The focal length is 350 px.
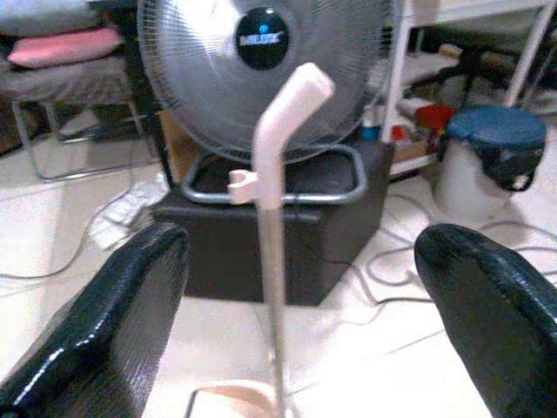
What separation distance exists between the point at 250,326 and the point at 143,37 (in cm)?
70.2

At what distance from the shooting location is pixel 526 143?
37.26 inches

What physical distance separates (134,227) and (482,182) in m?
1.09

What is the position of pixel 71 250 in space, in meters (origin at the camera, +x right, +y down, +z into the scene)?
(-0.681, 0.145, 1.157)

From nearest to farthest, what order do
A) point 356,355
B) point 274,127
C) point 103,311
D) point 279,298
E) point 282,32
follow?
point 103,311 → point 274,127 → point 279,298 → point 282,32 → point 356,355

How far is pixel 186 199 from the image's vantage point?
2.651 feet

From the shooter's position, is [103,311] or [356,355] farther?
[356,355]

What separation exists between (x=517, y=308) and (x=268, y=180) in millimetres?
210

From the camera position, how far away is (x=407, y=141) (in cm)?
127.1

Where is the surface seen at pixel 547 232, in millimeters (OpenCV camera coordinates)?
(846, 80, 1098)

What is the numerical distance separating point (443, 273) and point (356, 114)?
66.1 cm

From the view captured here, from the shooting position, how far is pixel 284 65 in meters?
0.63

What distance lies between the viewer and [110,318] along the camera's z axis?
0.06 metres

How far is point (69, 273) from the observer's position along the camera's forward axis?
108.4cm

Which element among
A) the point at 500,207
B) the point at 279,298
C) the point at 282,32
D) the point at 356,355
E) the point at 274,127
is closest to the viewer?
the point at 274,127

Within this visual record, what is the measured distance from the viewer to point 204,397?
777mm

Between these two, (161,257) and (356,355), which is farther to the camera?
(356,355)

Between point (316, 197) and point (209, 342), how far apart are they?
1.503ft

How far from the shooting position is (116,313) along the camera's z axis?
6.2 cm

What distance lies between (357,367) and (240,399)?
27.5 centimetres

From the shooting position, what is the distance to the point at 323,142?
28.97 inches

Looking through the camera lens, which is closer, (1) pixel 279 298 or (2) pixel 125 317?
(2) pixel 125 317

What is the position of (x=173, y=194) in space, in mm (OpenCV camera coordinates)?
(-248, -28, 835)
